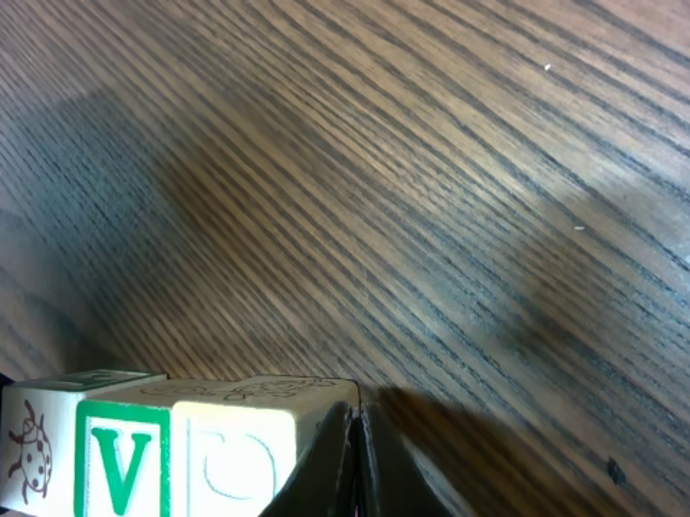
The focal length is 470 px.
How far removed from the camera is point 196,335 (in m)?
0.135

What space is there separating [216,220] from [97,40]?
0.085 m

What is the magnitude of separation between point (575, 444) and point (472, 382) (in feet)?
0.076

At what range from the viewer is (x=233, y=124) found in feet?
0.441

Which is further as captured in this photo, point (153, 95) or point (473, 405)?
point (153, 95)

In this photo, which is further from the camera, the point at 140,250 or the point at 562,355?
the point at 140,250

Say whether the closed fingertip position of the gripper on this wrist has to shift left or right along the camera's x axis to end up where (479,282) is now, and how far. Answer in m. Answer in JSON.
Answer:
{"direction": "right", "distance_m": 0.028}

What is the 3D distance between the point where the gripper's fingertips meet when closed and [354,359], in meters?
0.022

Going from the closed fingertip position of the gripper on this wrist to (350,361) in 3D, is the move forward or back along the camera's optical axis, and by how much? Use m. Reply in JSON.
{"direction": "forward", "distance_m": 0.020}

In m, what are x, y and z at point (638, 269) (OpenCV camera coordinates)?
(0.058, 0.002, 0.091)

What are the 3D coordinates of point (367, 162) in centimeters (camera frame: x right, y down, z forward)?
(0.6, -2.4, 11.6)

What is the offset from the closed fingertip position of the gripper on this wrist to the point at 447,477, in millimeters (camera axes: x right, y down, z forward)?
(21, 14, 8)

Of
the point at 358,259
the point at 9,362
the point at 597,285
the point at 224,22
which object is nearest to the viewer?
the point at 597,285

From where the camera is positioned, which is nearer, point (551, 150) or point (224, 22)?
point (551, 150)

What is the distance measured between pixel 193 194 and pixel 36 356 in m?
0.085

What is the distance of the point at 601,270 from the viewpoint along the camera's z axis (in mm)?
93

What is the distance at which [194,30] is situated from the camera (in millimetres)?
143

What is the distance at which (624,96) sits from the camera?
9.4 cm

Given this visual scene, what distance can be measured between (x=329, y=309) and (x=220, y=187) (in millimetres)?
49

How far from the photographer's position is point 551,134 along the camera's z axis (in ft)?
0.325

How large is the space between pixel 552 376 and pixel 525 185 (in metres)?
0.041

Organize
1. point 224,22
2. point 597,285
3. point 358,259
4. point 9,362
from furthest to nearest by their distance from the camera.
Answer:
point 9,362 → point 224,22 → point 358,259 → point 597,285

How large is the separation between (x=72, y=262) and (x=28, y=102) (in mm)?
67

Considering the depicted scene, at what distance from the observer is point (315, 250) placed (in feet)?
0.395

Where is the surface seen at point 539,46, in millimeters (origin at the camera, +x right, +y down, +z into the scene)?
(43, -47, 101)

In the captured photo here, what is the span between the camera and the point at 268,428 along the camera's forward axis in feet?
0.280

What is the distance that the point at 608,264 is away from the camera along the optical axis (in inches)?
3.65
